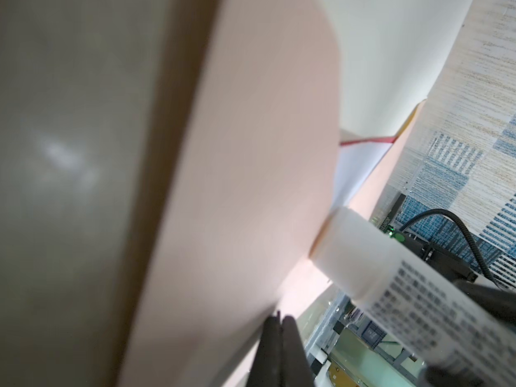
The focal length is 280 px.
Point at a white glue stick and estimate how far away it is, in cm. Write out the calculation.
Position in the image: (402, 293)
Opposite edges: (436, 366), (482, 308)
Span in the image = √((482 − 436)² + (366 − 308)²) = 74 px
True span ≈ 2.1 cm
Distance = focal length × true span / span in the image = 280 × 2.1 / 74 = 7.9 cm
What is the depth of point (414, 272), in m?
0.085
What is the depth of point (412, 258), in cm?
8.8
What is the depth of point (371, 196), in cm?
17.7
